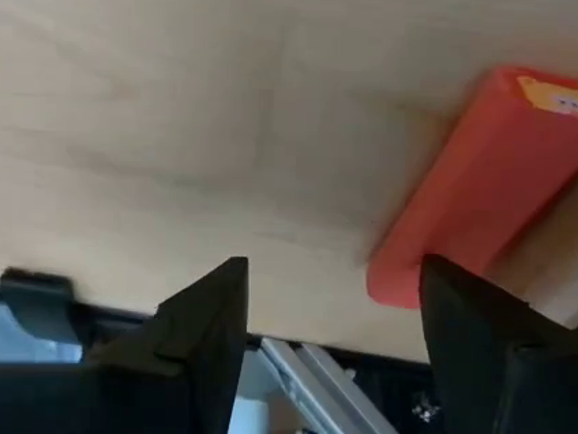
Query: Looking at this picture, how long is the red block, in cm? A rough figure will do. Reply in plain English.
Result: In real life, the red block is about 7 cm long.
